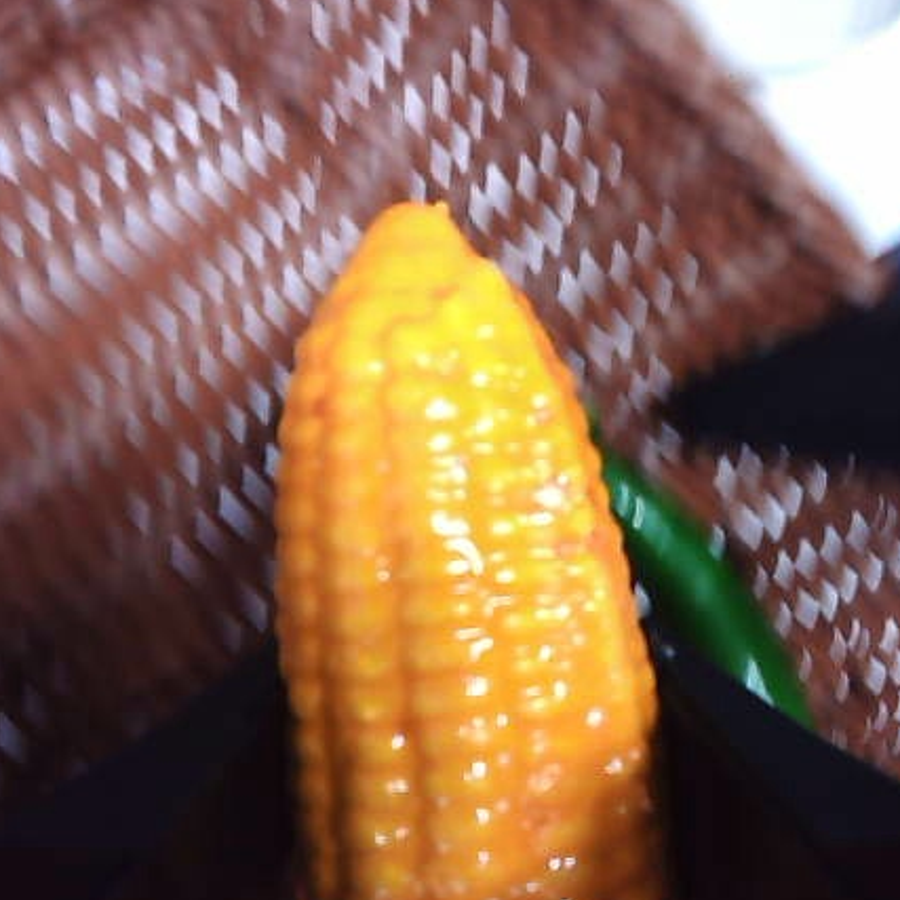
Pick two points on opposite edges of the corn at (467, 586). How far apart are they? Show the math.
True span ≈ 4.0 cm
Opposite edges: (277, 596), (629, 579)
Apparent span = √((629 − 277)² + (596 − 579)²) = 352 px
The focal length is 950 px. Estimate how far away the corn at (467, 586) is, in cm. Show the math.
Distance from the camera = focal length × true span / apparent span = 950 × 4.0 / 352 = 10.8 cm
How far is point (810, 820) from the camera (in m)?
0.081
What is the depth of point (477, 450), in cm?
10.4
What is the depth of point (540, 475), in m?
0.106
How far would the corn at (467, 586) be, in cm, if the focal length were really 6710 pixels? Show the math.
Distance from the camera = focal length × true span / apparent span = 6710 × 4.0 / 352 = 76.2 cm
